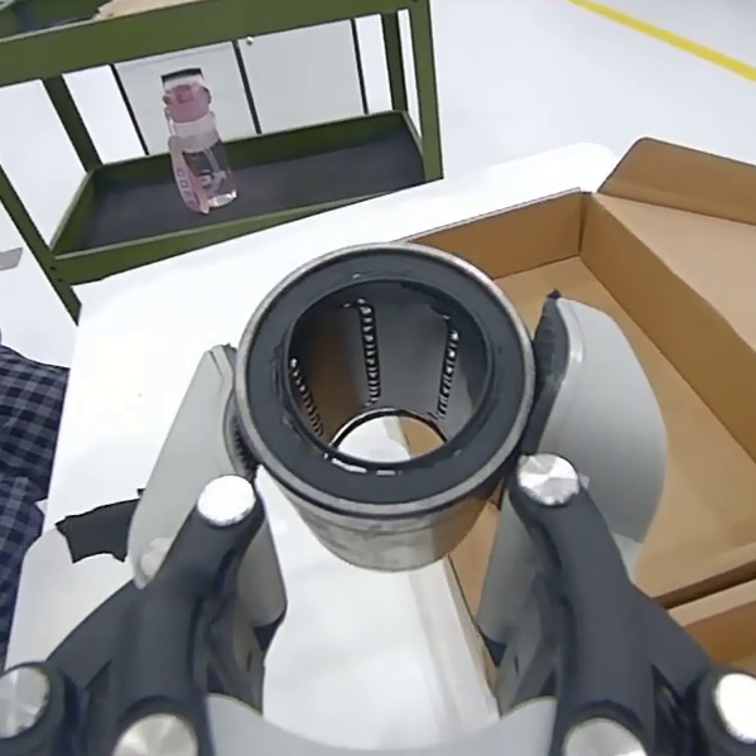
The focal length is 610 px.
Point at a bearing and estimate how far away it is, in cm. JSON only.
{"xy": [390, 515], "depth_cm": 9.7}
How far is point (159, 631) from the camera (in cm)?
7.1
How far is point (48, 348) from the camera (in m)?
1.471
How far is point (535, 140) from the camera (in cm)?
197.1
